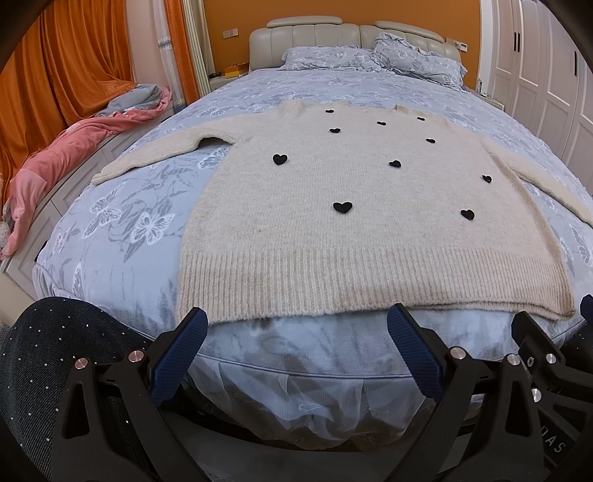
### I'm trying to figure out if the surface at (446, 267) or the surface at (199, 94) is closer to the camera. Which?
the surface at (446, 267)

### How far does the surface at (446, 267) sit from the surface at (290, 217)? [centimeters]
about 15.6 centimetres

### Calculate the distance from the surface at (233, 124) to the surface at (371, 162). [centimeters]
about 31.8 centimetres

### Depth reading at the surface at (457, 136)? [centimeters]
about 35.8 centimetres

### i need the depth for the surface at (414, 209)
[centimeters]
about 21.9 centimetres

